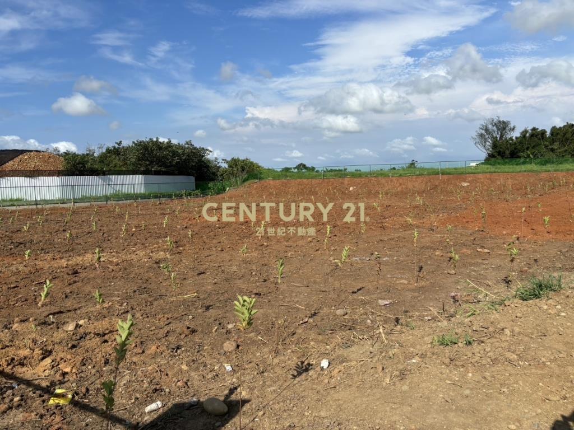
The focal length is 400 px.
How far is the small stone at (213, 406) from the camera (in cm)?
279.9
